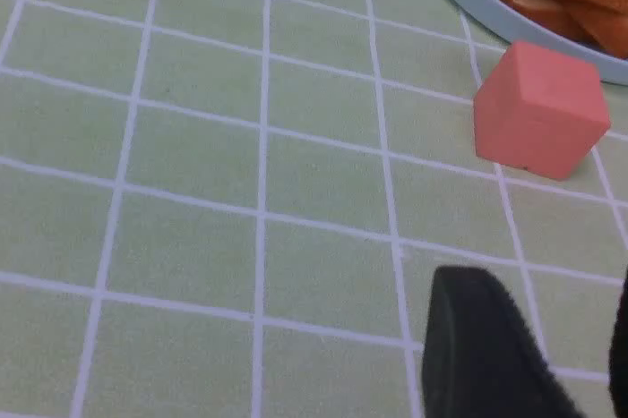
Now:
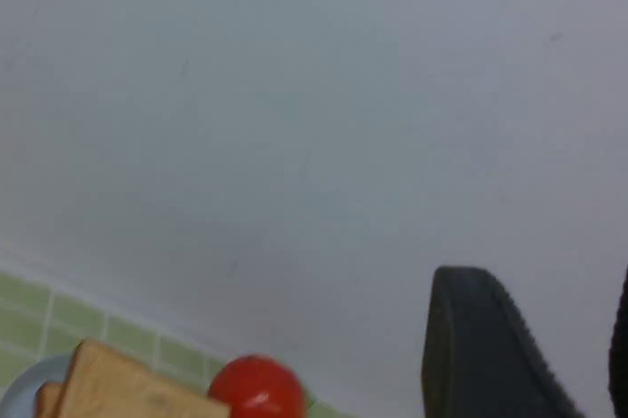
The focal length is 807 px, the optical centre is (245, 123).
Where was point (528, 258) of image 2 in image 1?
out of view
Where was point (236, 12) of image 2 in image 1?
out of view
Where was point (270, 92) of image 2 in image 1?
out of view
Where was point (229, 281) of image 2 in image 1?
out of view
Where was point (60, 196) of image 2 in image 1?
out of view
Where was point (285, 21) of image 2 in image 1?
out of view
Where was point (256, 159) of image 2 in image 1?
out of view
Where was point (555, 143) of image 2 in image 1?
out of view
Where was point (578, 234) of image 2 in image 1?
out of view
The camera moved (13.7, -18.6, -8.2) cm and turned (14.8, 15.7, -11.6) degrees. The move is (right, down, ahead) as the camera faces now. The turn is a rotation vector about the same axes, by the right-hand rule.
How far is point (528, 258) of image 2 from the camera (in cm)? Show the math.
Same point in image 1: out of view, so can't triangulate
Depth ≈ 67.5 cm
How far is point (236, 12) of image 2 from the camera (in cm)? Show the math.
Same point in image 1: out of view, so can't triangulate
Depth ≈ 54.9 cm
